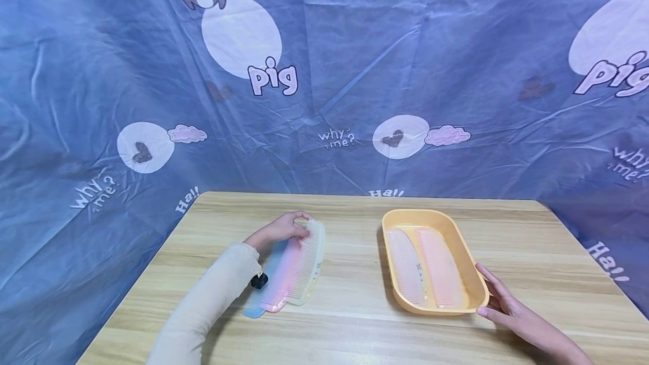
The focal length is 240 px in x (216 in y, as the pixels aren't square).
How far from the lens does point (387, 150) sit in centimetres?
57.7

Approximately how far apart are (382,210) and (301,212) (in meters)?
0.238

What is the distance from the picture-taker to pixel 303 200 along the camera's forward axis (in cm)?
69.8

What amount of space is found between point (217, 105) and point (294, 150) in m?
0.206

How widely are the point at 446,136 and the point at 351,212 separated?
0.313 metres

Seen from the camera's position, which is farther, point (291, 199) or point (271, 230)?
point (291, 199)

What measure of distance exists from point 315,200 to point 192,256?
35.1 cm

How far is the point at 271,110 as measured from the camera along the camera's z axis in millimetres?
520

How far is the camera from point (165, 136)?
570 millimetres

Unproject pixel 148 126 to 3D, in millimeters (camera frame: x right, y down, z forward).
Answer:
(-384, -140, 529)

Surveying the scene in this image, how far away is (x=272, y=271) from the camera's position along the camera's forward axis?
0.520 m

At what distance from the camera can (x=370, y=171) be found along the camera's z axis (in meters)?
0.634

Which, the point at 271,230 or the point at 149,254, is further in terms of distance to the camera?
the point at 149,254

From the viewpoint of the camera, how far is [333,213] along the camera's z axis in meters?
0.648

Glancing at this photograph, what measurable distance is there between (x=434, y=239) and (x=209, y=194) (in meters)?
0.639

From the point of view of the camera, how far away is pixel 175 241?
1.974ft

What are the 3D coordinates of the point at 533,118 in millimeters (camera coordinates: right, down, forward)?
(439, -147, 481)

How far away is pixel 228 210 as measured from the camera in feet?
2.191

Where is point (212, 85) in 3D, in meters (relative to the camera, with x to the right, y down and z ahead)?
(-0.219, -0.221, 0.481)

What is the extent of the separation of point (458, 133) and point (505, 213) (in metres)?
0.288

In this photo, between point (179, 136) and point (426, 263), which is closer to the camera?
point (426, 263)
